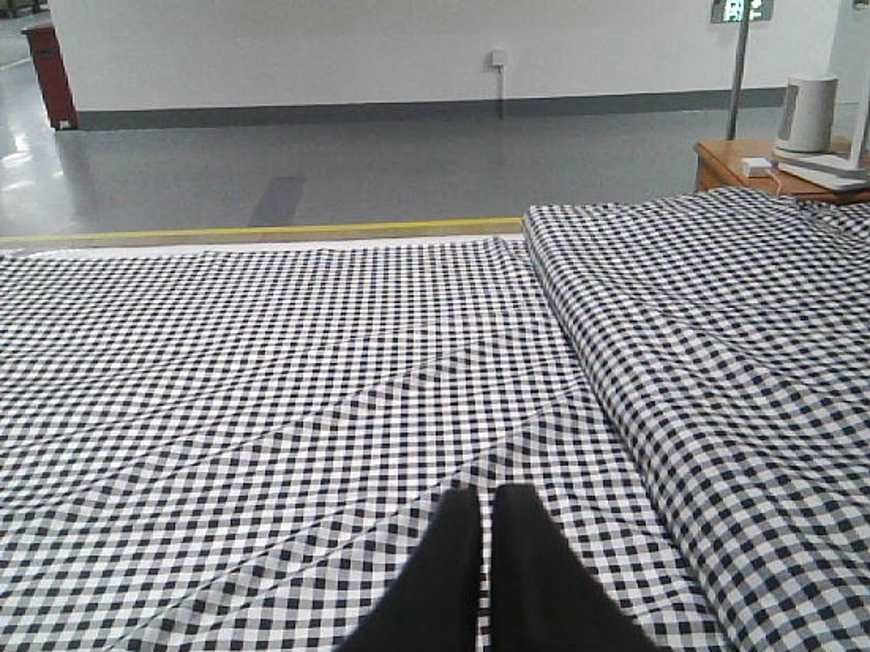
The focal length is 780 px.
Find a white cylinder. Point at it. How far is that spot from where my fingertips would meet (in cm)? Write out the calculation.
Where the fingertips would meet: at (489, 538), depth ~ 12.0 cm
White cylinder: at (809, 109), depth ~ 190.2 cm
Forward = object depth - fingertip depth = 190.2 - 12.0 = 178.2 cm
Right of the fingertips ~ 77.7 cm
Down from the fingertips ~ -59.7 cm
Straight-line distance = sqrt(forward**2 + right**2 + down**2) = sqrt(178.2**2 + 77.7**2 + (-59.7)**2) = 203.4 cm
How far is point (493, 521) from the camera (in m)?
0.10
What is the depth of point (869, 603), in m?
0.57
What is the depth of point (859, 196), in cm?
170.4
